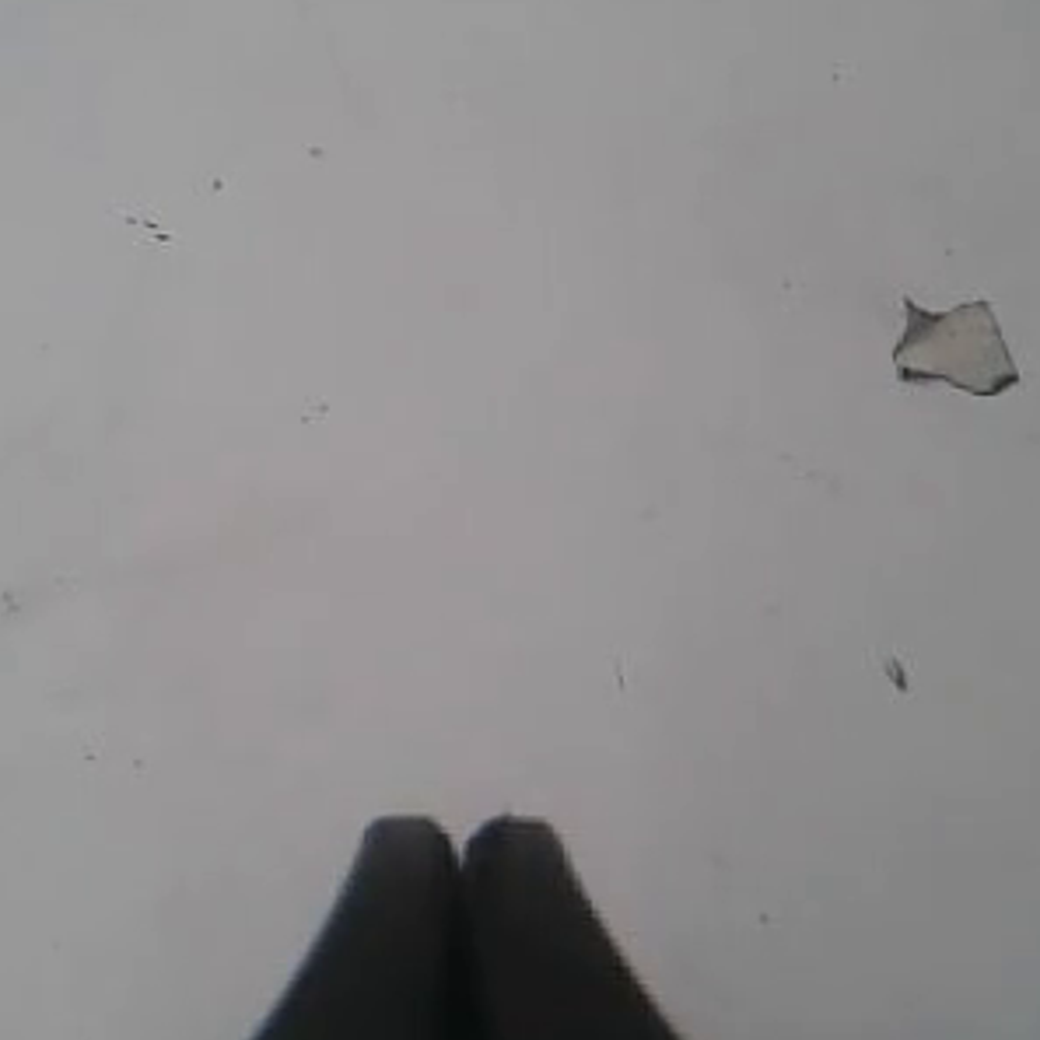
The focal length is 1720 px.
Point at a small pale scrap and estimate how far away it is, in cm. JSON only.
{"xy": [954, 348], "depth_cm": 29.5}
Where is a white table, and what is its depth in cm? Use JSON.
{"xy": [19, 250], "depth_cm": 29.8}
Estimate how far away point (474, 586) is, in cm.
25.9
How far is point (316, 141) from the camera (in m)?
0.32
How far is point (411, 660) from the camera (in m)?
0.25
